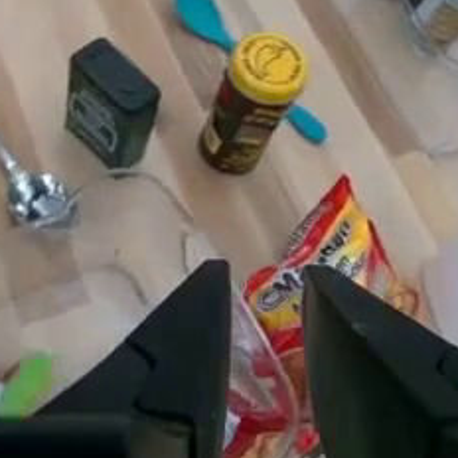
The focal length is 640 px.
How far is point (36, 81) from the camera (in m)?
0.48
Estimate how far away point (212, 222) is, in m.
0.46
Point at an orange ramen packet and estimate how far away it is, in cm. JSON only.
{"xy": [334, 239], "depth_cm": 40.4}
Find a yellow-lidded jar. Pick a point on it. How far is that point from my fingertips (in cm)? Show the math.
Where the fingertips would meet: pixel (272, 290), depth: about 10.9 cm
Yellow-lidded jar: pixel (269, 68), depth: about 39.6 cm
Forward = object depth - fingertip depth = 39.6 - 10.9 = 28.7 cm
Right of the fingertips: about 2.6 cm
Down from the fingertips: about -8.8 cm
Total distance = sqrt(forward^2 + right^2 + down^2) = sqrt(28.7^2 + 2.6^2 + (-8.8)^2) = 30.1 cm
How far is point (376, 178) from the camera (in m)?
0.51
